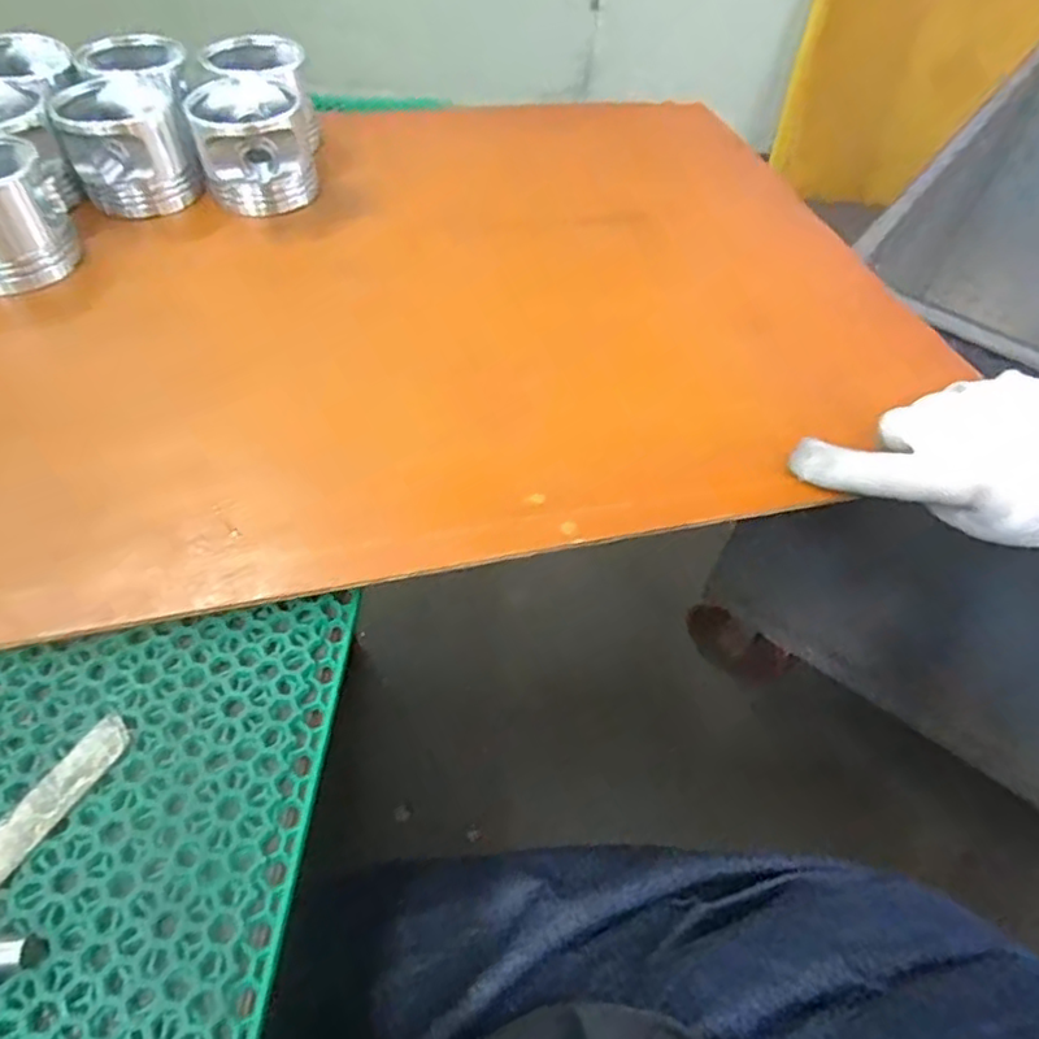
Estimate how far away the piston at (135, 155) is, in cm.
52.8
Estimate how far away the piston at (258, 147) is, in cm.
53.8
